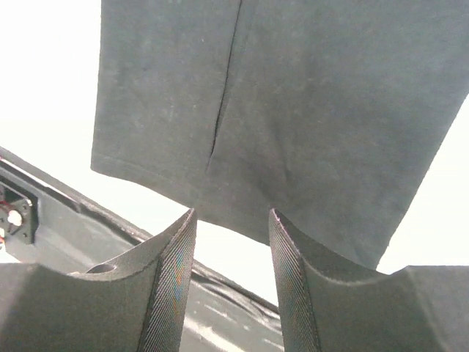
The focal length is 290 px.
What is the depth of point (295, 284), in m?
0.08
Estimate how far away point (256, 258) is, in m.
0.23
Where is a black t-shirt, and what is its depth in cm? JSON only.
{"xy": [311, 110], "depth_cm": 18.5}
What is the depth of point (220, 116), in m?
0.21
